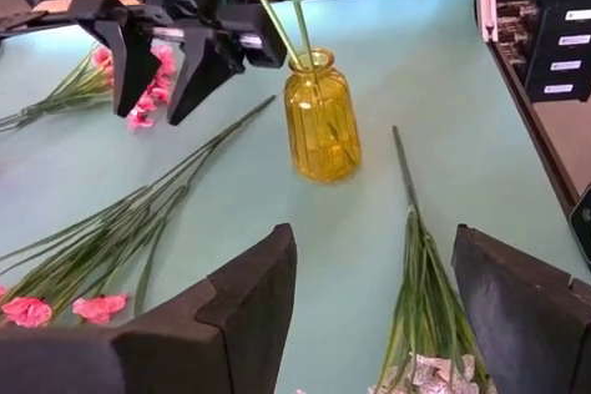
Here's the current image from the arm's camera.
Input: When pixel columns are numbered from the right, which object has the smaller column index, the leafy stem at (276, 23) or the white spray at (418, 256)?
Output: the white spray
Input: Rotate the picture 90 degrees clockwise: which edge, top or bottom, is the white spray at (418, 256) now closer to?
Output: bottom
